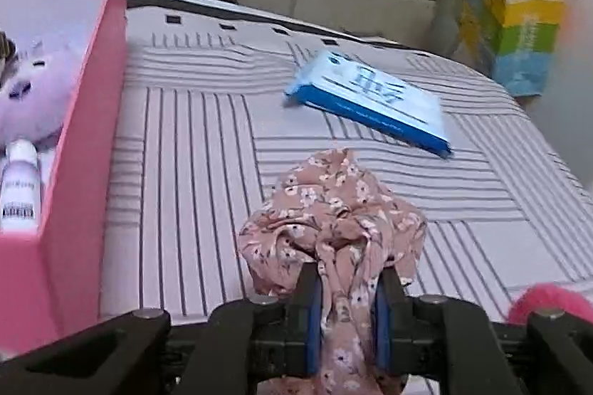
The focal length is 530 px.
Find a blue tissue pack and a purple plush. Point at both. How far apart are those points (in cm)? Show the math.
Blue tissue pack: at (335, 83), depth ≈ 38.4 cm
Purple plush: at (30, 102), depth ≈ 26.3 cm
Offset in the image plane ≈ 17.3 cm
Depth offset = 38.4 − 26.3 = 12.1 cm
Distance = √(offset in the image plane² + depth offset²) = √(17.3² + 12.1²) = 21.1 cm
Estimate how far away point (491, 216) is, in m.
0.35
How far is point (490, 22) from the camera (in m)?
0.82
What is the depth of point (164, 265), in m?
0.25
